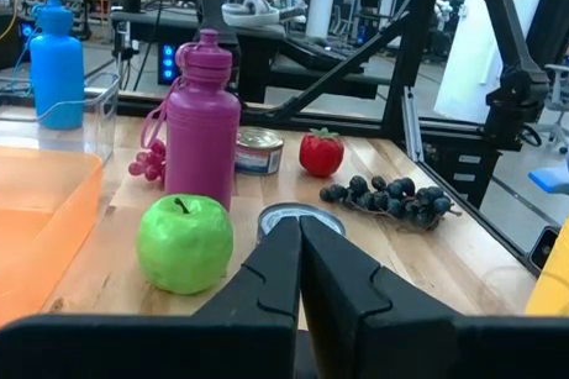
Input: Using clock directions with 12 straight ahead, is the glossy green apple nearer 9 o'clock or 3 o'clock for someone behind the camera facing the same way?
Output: 9 o'clock
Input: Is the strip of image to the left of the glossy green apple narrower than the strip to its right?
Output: yes
